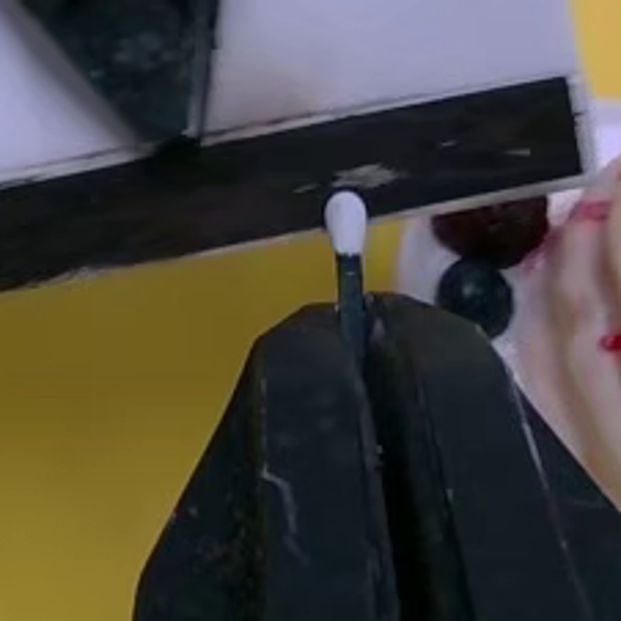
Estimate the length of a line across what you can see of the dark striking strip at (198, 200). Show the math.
Physical span ≈ 1.1 cm
Opposite edges: (188, 149), (208, 251)
Apparent span = √((208 - 188)² + (251 - 149)²) = 104 px
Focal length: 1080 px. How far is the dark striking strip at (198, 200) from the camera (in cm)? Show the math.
Distance = focal length × physical span / apparent span = 1080 × 1.1 / 104 = 11.4 cm
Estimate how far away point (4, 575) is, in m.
0.155
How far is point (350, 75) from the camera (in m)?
0.112
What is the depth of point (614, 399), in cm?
16.4
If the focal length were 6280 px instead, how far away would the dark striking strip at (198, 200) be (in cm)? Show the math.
Distance = focal length × physical span / apparent span = 6280 × 1.1 / 104 = 66.4 cm
